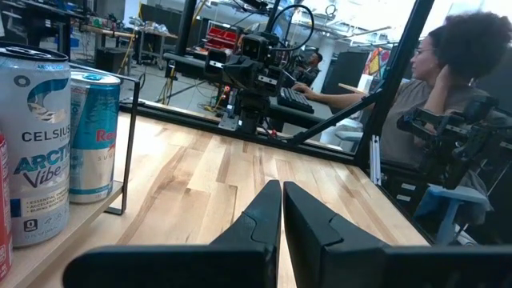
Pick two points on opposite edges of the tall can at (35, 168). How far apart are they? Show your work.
Physical span ≈ 15.6 cm
Opposite edges: (35, 47), (35, 243)
Span in pixels = 243 - 47 = 196 px
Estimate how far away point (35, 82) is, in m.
0.178
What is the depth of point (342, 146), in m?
0.918
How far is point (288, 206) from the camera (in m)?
0.088
